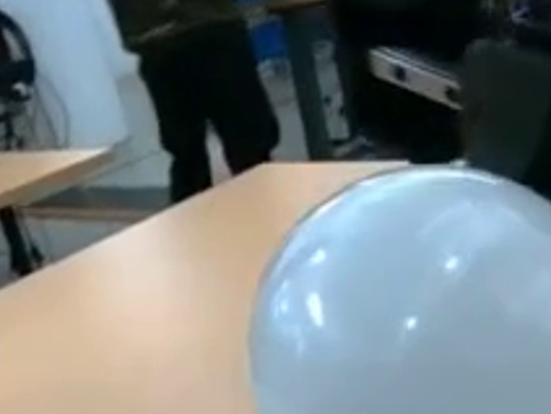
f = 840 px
> farther from camera: pixel <474, 326> or pixel <68, 402>?
Pixel <68, 402>
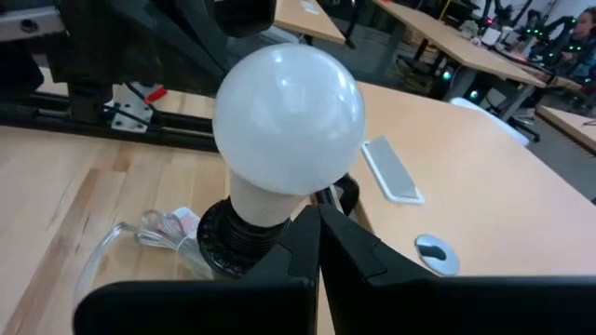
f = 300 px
> farther from camera: pixel <47, 238> or pixel <218, 73>?
Pixel <47, 238>
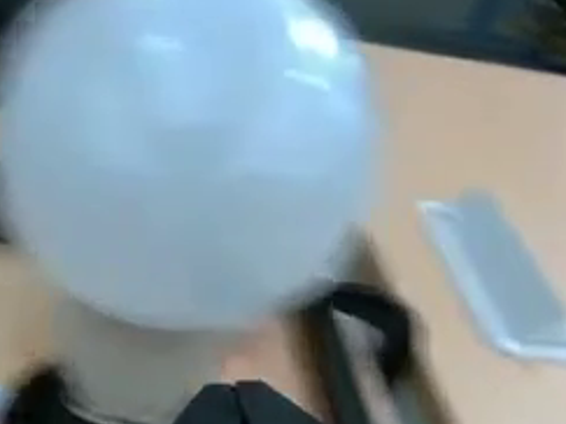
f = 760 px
> farther from camera: pixel <515, 320> or pixel <494, 61>?
Pixel <494, 61>
